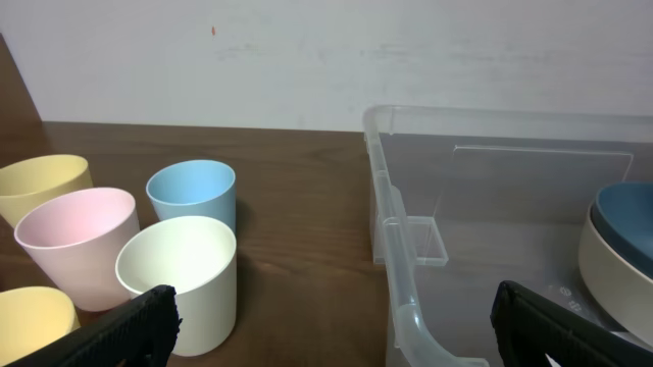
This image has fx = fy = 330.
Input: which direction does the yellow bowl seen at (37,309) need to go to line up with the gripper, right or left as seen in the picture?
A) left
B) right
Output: B)
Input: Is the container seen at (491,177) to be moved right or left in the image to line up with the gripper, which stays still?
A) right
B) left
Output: B)
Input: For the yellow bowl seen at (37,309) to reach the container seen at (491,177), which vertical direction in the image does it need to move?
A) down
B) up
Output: B)
